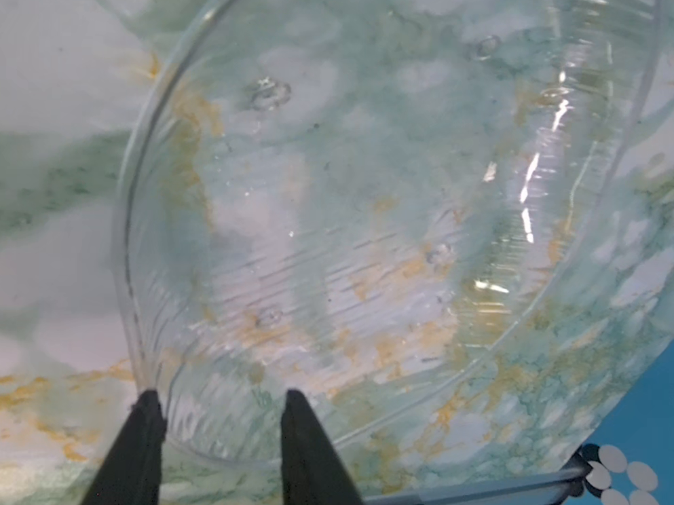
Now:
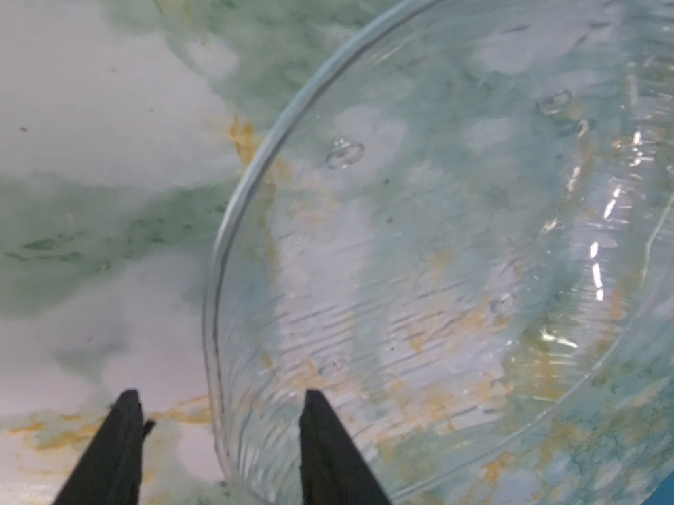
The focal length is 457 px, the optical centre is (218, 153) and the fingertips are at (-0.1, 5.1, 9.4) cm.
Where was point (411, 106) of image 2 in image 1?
[341, 47]
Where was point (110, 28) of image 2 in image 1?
out of view
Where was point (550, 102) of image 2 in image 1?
[479, 48]
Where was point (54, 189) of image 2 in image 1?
out of view
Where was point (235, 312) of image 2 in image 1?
[155, 261]
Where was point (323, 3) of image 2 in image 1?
out of view
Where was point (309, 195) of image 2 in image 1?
[236, 139]
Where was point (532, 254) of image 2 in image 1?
[469, 203]
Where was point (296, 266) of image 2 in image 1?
[227, 214]
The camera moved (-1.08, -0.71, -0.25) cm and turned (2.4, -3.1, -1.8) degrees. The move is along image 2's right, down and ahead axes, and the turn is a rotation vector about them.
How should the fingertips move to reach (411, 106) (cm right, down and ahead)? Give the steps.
In image 1: (341, 47)
Lens distortion: small
With the camera's turn undone = (341, 47) rotated by (-2.4, 3.1, 1.8) degrees = (370, 70)
Parallax in x = 370 − 411 = -41 px
Pixels from centre = 370 − 218 = 152 px
Depth = (focal length × move right − pixels from centre × move ahead) / parallax = (457 × (-1.08) − 152 × (-0.25)) / (-41) = (-493.56 − (-38)) / (-41) = -455.56 / (-41) = 11.1 cm
Right of the camera = (x − centre x) × depth / focal length = (411 − 218) × 11.1 / 457 = 4.7 cm
Down from the camera = (y − centre y) × depth / focal length = (106 − 153) × 11.1 / 457 = -1.1 cm
Offset = (right, down, depth) − fingertips = (4.7, -1.1, 11.1) − (-0.1, 5.1, 9.4) = (4.8, -6.2, 1.7) cm
Between the fingers? no
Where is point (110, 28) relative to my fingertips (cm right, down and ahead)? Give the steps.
In image 1: out of view, so can't triangulate
Depth by eye ≈ 7.8 cm
Right of the camera = (x − centre x) × depth / focal length = (110 − 218) × 7.8 / 457 = -1.8 cm
Down from the camera = (y − centre y) × depth / focal length = (28 − 153) × 7.8 / 457 = -2.1 cm
Offset = (right, down, depth) − fingertips = (-1.8, -2.1, 7.8) − (-0.1, 5.1, 9.4) = (-1.7, -7.2, -1.6) cm
Between the fingers? no
